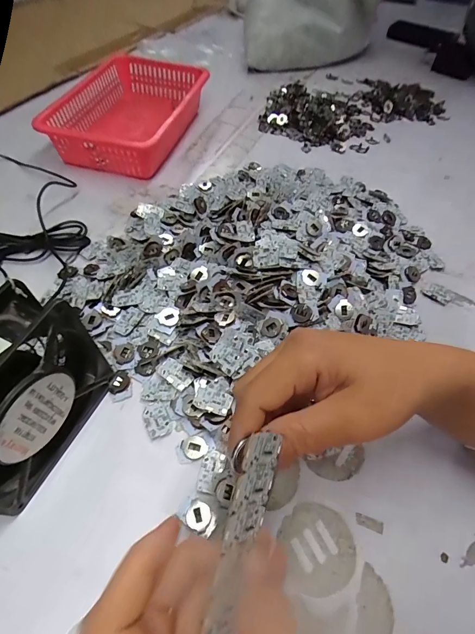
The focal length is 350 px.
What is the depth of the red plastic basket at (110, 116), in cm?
52.7
